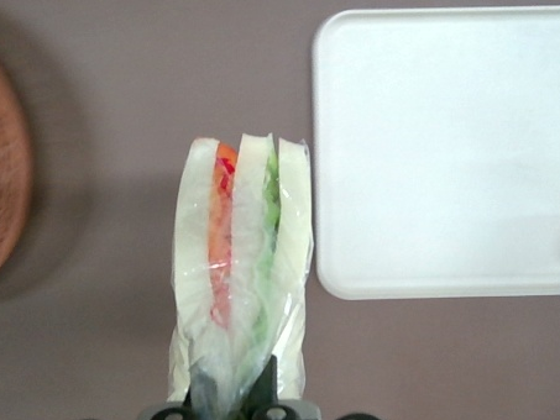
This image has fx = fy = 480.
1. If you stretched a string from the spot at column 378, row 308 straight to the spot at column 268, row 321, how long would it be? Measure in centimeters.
36.7 cm
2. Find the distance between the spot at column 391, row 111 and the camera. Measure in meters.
0.442 m
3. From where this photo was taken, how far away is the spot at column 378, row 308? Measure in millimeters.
483 mm
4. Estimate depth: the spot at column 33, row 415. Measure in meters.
0.531 m
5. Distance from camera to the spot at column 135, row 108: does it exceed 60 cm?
No
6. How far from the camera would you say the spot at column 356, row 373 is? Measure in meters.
0.499 m
